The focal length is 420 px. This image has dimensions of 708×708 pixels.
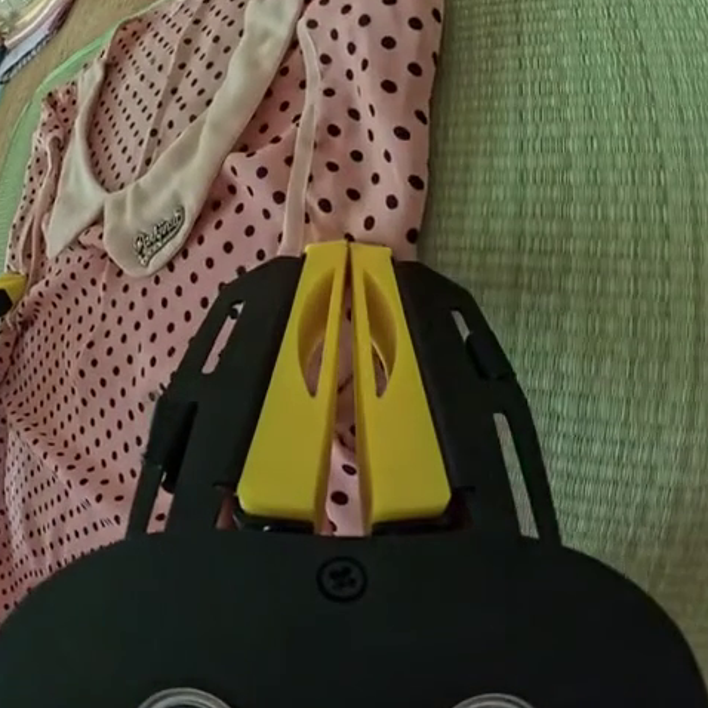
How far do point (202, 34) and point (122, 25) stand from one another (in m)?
0.162

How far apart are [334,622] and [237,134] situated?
0.807ft

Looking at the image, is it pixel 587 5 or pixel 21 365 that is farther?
pixel 21 365

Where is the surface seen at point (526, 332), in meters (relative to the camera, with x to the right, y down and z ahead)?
(0.071, -0.007, 0.166)

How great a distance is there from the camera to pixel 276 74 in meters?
0.219

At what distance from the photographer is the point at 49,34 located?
477 mm

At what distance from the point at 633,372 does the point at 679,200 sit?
74 millimetres

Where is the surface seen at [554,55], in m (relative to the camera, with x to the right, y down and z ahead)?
(0.101, -0.139, 0.155)

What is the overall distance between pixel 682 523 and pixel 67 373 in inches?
16.20

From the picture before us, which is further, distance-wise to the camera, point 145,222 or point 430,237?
point 145,222

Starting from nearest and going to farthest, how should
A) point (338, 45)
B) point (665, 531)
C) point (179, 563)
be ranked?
point (179, 563) → point (665, 531) → point (338, 45)

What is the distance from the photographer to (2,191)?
0.485m

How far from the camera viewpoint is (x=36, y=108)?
0.459m

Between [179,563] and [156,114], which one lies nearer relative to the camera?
[179,563]

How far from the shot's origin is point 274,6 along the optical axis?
21.4 cm

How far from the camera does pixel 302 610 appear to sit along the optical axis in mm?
50

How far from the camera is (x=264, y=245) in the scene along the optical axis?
217 mm

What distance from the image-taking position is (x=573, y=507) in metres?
0.155

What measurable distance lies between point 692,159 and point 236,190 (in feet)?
0.793

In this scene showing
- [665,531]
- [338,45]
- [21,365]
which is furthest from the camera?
[21,365]

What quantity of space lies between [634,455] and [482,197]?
12.8 centimetres

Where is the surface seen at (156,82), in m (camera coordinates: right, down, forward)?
(-0.174, -0.225, 0.284)

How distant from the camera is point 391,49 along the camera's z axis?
0.164 m
